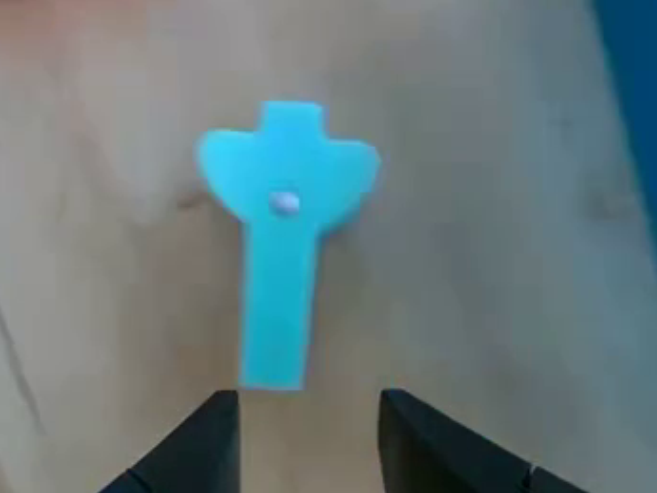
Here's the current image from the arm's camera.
From the tips of the fingers, how far forward along the approach axis is the light-blue plastic stapler remover at <288, 176>? Round it.
Answer:
0.02 m.
Distance and direction, both horizontal and vertical, from the gripper's aim to the light-blue plastic stapler remover at <288, 176>? Round it.
Answer:
Left: 0.01 m; up: 0.04 m.
